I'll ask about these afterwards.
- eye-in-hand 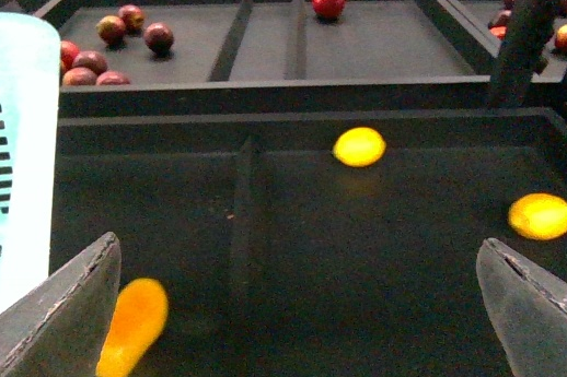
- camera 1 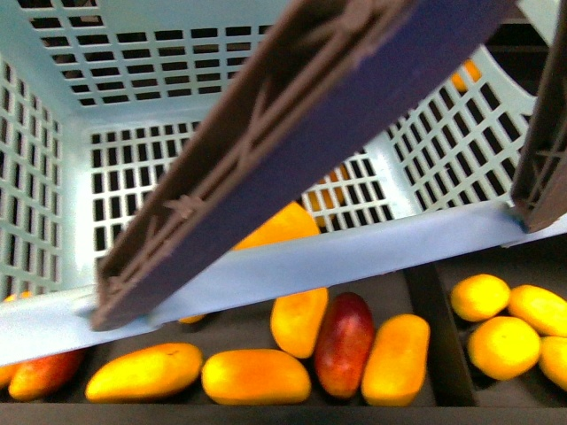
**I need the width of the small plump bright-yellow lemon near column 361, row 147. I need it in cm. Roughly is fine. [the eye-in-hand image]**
9 cm

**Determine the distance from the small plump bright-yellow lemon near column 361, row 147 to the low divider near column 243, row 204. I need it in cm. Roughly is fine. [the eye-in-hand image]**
23 cm

